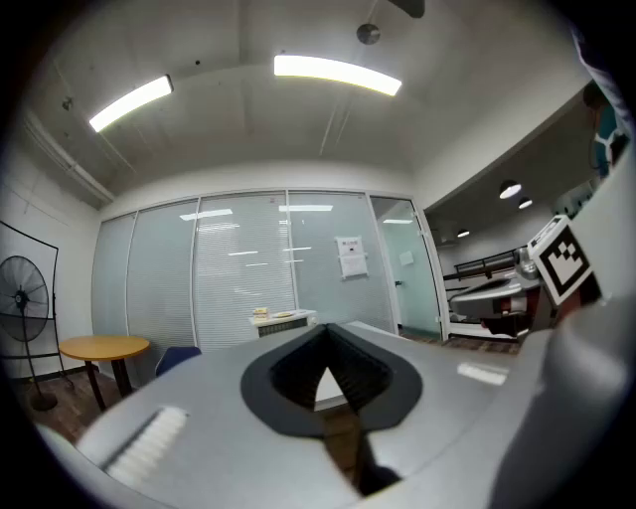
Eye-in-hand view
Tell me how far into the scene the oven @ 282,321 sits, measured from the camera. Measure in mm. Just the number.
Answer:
814
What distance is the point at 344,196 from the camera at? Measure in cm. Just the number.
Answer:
188.4
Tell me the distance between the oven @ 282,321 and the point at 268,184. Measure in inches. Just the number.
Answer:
62.3
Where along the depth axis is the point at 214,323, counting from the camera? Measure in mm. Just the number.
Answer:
1194
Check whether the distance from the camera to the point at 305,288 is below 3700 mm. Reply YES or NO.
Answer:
YES.
